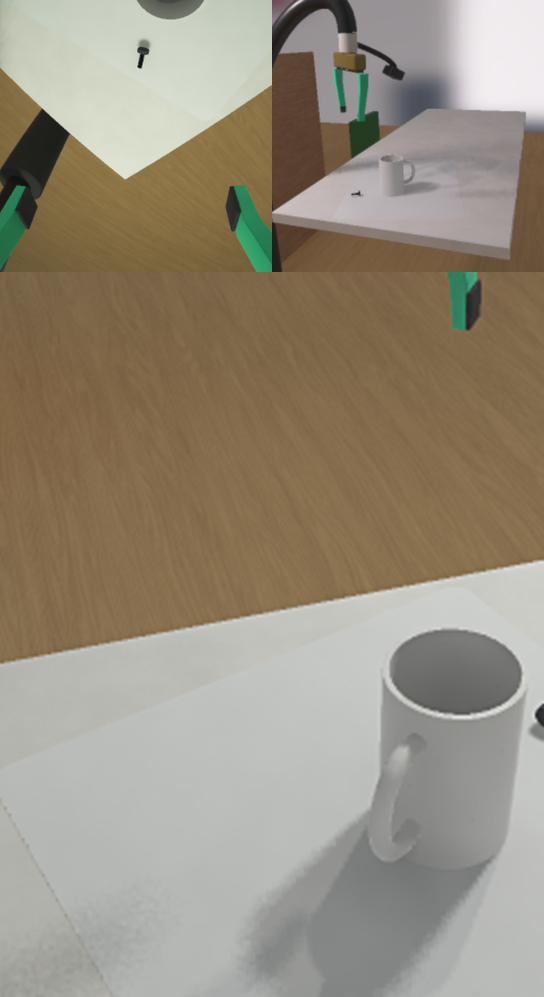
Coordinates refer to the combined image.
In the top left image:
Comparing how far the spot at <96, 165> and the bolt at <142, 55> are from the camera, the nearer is the bolt at <142, 55>.
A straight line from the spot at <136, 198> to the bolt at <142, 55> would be 1685 millimetres long.
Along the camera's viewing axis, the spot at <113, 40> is 311 millimetres out.
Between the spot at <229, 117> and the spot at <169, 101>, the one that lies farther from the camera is the spot at <229, 117>.
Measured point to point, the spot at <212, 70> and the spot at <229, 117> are 1194 millimetres apart.
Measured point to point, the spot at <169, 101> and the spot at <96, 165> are 1440 millimetres apart.
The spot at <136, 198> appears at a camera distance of 1903 millimetres.
